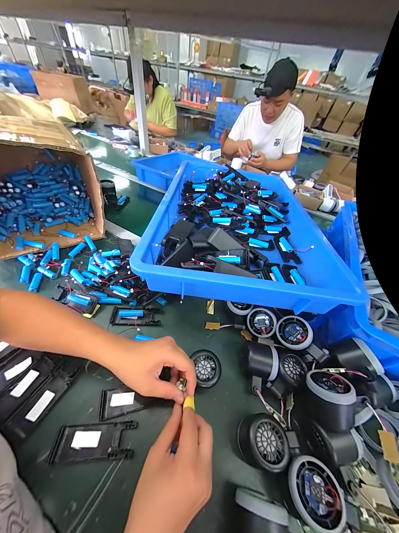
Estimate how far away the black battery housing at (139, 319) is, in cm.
37.4
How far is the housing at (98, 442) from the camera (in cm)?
24.2
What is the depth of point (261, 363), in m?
0.30
